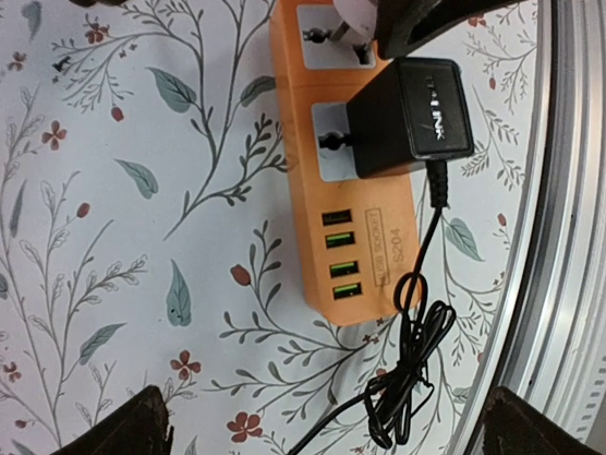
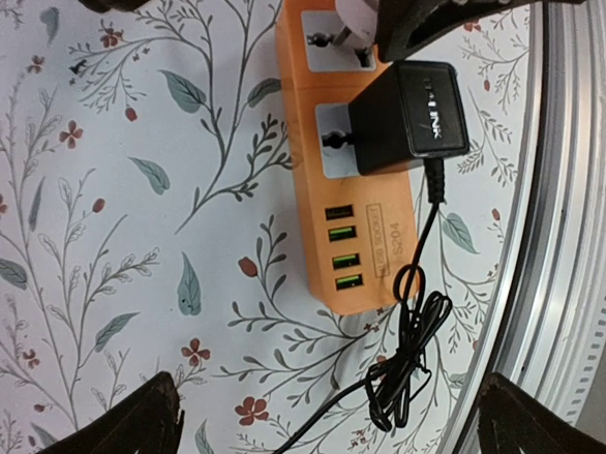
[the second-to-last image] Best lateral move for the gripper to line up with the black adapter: right.
